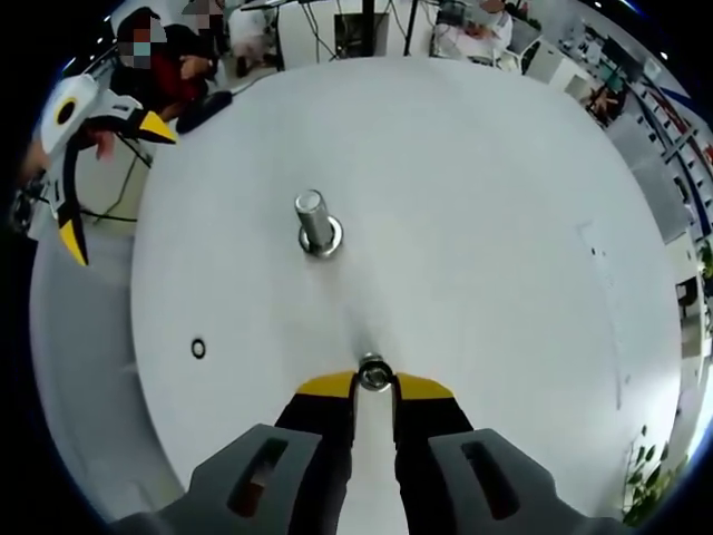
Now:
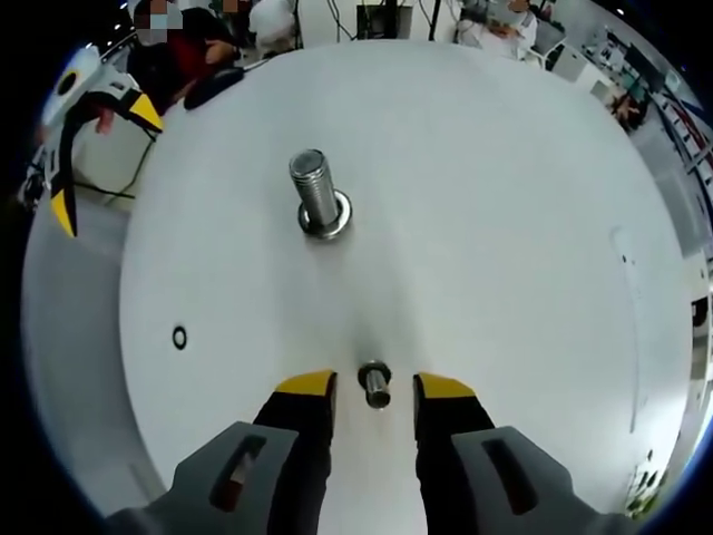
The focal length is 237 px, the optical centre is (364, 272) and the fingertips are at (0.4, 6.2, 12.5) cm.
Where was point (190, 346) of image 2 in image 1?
[208, 356]
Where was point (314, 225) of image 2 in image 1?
[313, 246]
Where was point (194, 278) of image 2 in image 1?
[206, 294]
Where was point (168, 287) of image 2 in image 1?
[181, 303]
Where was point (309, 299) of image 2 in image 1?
[311, 309]
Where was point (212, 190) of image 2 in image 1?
[214, 213]
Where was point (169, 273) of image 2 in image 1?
[181, 291]
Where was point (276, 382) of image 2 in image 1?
[297, 384]
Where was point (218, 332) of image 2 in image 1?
[234, 342]
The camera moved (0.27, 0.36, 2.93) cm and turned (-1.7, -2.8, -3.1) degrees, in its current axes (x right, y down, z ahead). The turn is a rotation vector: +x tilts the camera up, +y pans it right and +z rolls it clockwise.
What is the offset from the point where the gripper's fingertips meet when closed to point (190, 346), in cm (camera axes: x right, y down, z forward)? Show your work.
In image 1: (208, 356)
Lens distortion: too large to triangulate
Estimated depth ≈ 14.2 cm
Right of the camera ≈ -13.6 cm
Down from the camera ≈ 5.7 cm
Offset = (right, down, depth) - fingertips = (-13.6, 5.7, 14.2) - (0.4, 6.2, 12.5) = (-14.0, -0.5, 1.7) cm
Is that point where the fingertips would close? no
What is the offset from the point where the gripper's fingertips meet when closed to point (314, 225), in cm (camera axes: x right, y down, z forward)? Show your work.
In image 1: (313, 246)
Lens distortion: small
Without the rotation = (313, 246) rotated by (1.7, 2.8, 3.1) degrees = (326, 237)
Shift in x = 326 - 314 = 12 px
Pixels from centre = 326 - 364 = -38 px
Depth = (focal length · move right - pixels from centre · move ahead) / shift = (237 · 0.27 - (-38) · 2.93) / 12 = (63.99 - (-111.34)) / 12 = 175.33 / 12 = 14.6 cm
Right of the camera ≈ -3.2 cm
Down from the camera ≈ -3.0 cm
Offset = (right, down, depth) - fingertips = (-3.2, -3.0, 14.6) - (0.4, 6.2, 12.5) = (-3.6, -9.2, 2.1) cm
Is that point where the fingertips would close? no
